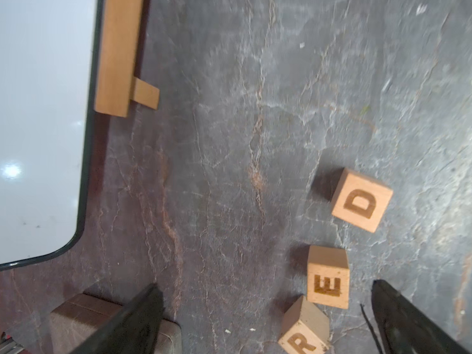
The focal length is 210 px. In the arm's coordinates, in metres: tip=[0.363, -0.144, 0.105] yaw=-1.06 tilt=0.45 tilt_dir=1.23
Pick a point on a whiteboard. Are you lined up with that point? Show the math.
Whiteboard: at (29, 23)
Going straight down, the gripper lands at: (299, 218)
Gap right in the image: about -0.155 m
Gap up in the image: about 0.130 m
Image right, in the arm's axes = (cos(yaw), sin(yaw)) = (cos(-1.06), sin(-1.06)) = (0.489, -0.872)
Image up, in the arm's axes = (-sin(yaw), cos(yaw)) = (0.872, 0.489)
Move = gap right * image right + gap up * image up = -0.155 * (0.489, -0.872) + 0.130 * (0.872, 0.489) = (0.038, 0.199) m
Goal = tip + move = (0.363, -0.144) + (0.038, 0.199) = (0.401, 0.055) m
Distance to move = sqrt(0.038^2 + 0.199^2) = 0.203 m
Lined up (within 0.02 m)? 0.203 >= 0.02, so no
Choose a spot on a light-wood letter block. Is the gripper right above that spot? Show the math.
Light-wood letter block: at (361, 198)
Going straight down, the gripper lands at: (299, 218)
Gap right in the image: about 0.045 m
Gap up in the image: about 0.027 m
Image right, in the arm's axes = (cos(yaw), sin(yaw)) = (cos(-1.06), sin(-1.06)) = (0.489, -0.872)
Image up, in the arm's axes = (-sin(yaw), cos(yaw)) = (0.872, 0.489)
Move = gap right * image right + gap up * image up = 0.045 * (0.489, -0.872) + 0.027 * (0.872, 0.489) = (0.046, -0.026) m
Goal = tip + move = (0.363, -0.144) + (0.046, -0.026) = (0.409, -0.170) m
Distance to move = sqrt(0.046^2 + (-0.026)^2) = 0.053 m
Lined up (within 0.02 m)? 0.053 >= 0.02, so no
